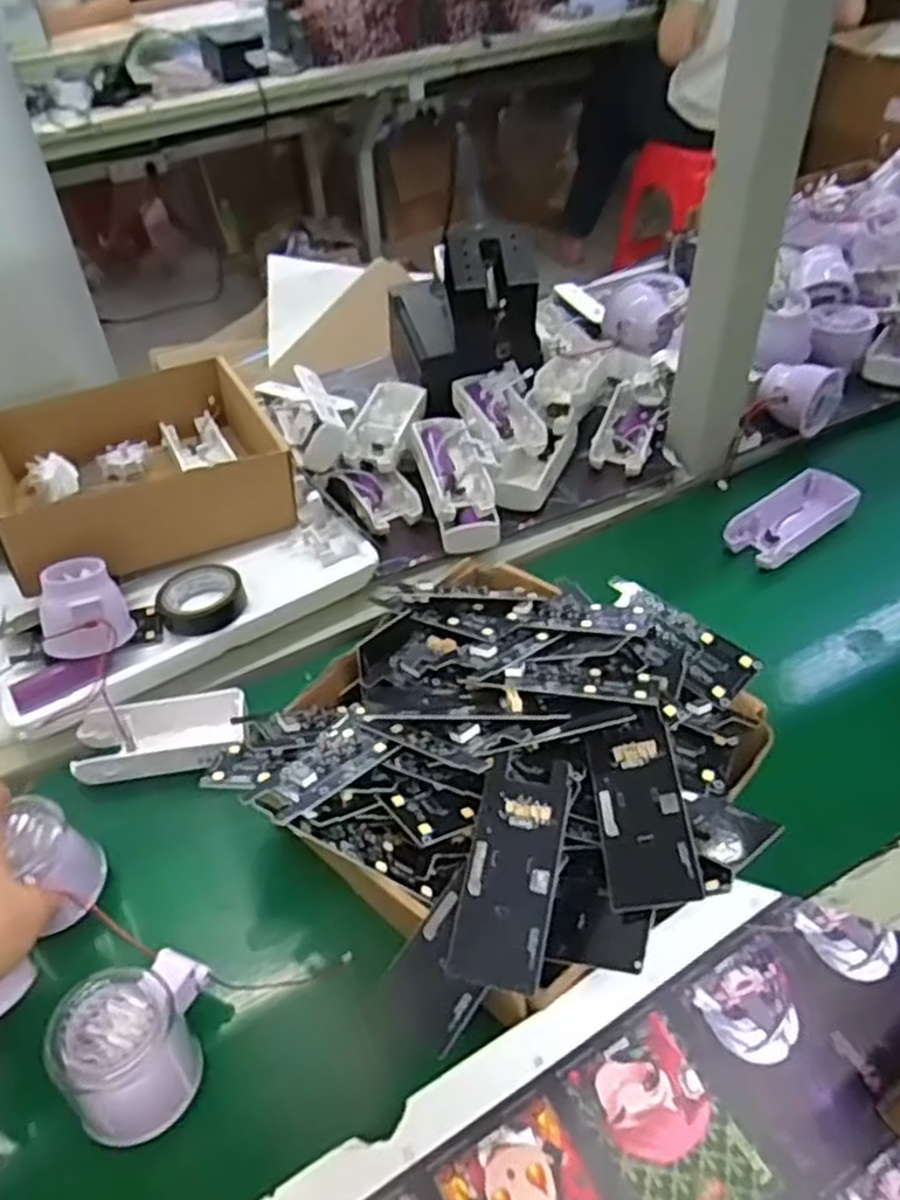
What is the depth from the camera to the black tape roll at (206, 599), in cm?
57.8
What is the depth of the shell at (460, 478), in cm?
64.0
